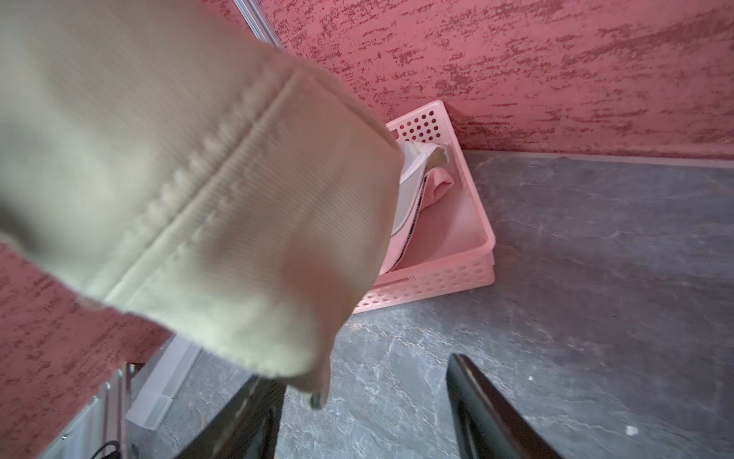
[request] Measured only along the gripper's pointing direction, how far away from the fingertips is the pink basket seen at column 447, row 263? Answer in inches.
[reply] 6
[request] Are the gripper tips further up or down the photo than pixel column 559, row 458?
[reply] up
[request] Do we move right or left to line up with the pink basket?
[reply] right
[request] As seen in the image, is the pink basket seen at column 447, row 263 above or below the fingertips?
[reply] above
